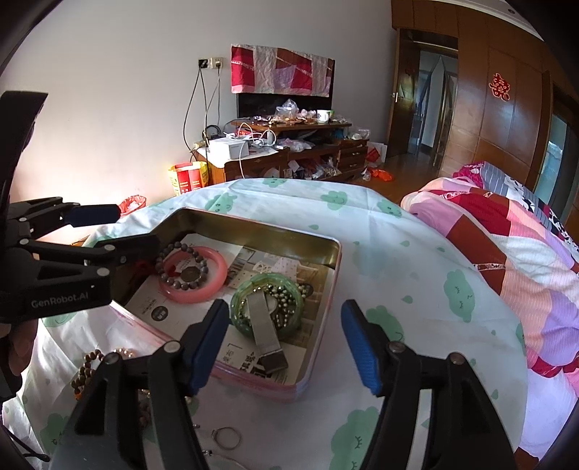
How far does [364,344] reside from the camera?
7.7cm

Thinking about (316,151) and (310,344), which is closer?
(310,344)

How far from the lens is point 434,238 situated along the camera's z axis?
0.274 m

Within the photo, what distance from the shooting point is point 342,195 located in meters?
0.362

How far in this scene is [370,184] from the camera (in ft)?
6.328

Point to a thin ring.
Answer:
(228, 438)

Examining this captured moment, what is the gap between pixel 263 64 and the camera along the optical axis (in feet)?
3.580

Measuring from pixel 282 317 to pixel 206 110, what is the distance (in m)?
1.512

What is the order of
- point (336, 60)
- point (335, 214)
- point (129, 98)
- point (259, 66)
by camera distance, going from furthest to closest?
point (336, 60)
point (259, 66)
point (129, 98)
point (335, 214)

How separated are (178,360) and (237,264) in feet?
0.580

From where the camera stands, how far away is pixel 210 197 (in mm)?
346

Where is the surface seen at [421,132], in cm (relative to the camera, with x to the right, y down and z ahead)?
(272.8, -225.4, 331.5)

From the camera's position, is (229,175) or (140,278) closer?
(140,278)

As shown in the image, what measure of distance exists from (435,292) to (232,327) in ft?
0.717

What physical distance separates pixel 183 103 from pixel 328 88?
1.171 meters

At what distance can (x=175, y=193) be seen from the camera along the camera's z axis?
4.692 feet

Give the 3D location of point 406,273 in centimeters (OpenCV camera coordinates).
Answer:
(14.5, 3.2, 23.0)

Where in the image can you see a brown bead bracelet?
(86, 369)

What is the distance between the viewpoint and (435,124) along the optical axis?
324.8cm
